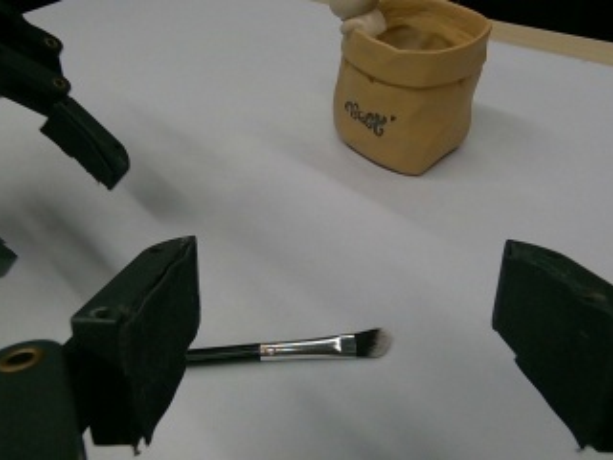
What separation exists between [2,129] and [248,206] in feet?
0.808

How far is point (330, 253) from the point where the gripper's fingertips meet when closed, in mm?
104

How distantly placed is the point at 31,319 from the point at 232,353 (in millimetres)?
110

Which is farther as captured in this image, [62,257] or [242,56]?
[242,56]

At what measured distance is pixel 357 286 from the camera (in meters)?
0.201

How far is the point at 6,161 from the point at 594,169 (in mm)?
398

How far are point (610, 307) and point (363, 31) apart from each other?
0.619 ft

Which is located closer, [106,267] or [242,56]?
[106,267]

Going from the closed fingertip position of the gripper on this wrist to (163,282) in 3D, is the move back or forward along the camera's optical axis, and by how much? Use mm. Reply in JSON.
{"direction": "back", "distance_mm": 36}

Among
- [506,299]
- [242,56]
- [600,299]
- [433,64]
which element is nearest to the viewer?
[600,299]

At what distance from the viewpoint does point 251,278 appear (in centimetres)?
21.0

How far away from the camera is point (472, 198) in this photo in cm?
23.5

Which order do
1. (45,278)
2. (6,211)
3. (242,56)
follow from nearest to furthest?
1. (45,278)
2. (6,211)
3. (242,56)

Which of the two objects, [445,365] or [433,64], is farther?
[433,64]

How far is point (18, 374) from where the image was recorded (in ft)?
0.187

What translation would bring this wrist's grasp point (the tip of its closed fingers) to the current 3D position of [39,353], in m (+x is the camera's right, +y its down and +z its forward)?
(-0.049, 0.012, -0.051)

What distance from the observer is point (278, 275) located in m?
0.210

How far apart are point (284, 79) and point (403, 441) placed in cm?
29.0

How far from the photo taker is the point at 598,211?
0.725 feet

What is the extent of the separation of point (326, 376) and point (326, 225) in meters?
0.086

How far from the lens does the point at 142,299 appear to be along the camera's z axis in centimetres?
6.9

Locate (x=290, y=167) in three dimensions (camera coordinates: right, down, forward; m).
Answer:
(-0.010, -0.040, 0.268)

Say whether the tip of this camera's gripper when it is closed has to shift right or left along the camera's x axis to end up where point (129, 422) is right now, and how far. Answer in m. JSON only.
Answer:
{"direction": "left", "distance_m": 0.038}

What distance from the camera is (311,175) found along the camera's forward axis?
0.261 metres

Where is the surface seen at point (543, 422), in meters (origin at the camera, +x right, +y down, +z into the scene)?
(0.087, 0.071, 0.153)

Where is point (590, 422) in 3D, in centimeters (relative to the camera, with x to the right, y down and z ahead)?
(4.9, 3.3, 7.1)

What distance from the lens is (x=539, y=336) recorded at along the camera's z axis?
0.083 meters
